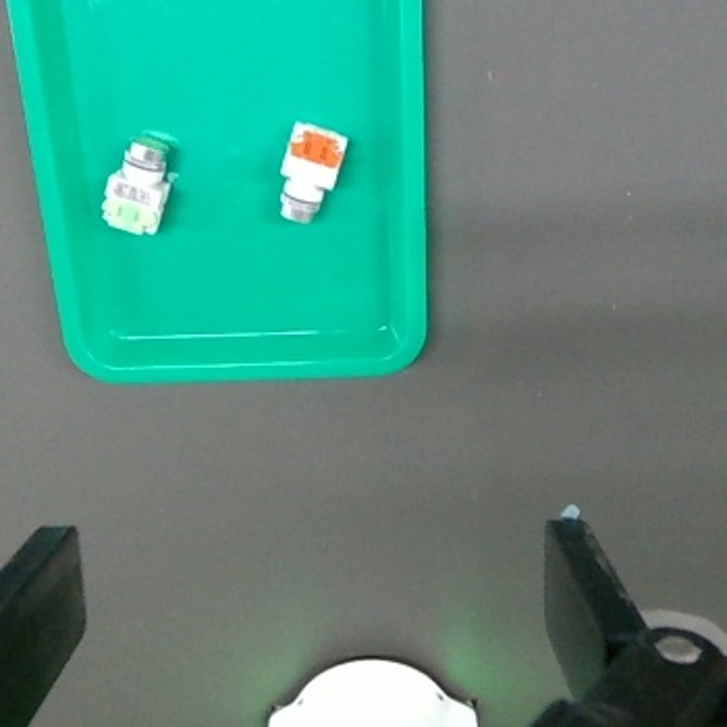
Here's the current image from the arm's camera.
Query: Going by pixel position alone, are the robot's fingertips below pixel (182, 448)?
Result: yes
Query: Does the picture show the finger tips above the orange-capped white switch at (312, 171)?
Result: no
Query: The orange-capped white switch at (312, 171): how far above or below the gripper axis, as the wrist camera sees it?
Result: 0.098 m up
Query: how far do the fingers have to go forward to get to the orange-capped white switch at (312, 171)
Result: about 0.393 m
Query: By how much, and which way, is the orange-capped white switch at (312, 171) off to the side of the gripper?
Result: 0.028 m left
